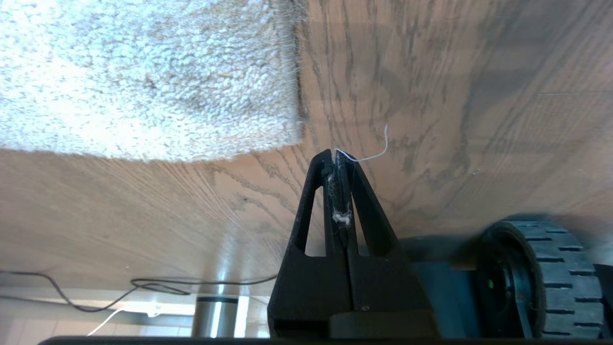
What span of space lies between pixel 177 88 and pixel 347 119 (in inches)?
4.77

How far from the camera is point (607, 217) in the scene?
1.319 feet

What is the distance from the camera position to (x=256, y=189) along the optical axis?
1.175 ft

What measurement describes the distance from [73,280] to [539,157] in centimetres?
123.7

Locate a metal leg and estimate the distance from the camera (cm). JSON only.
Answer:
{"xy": [216, 311], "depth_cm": 120.7}

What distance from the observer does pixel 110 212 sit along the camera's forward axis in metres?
0.437

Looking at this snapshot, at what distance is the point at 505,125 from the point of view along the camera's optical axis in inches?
9.42

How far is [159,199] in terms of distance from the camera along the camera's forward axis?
39.0 centimetres

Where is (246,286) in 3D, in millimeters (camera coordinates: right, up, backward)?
(-197, -357, -1027)

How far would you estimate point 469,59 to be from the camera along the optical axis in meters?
0.182

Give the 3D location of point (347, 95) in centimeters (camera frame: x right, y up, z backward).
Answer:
(2.9, 5.8, -21.3)

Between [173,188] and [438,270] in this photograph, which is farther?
[438,270]

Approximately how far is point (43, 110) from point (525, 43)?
305mm

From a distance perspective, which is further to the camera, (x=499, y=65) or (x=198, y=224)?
(x=198, y=224)

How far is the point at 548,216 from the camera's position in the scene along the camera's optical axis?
408 mm

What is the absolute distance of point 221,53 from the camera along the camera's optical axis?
0.164m

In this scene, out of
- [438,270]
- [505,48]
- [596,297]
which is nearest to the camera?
[505,48]

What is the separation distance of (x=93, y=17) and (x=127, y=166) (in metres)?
0.196
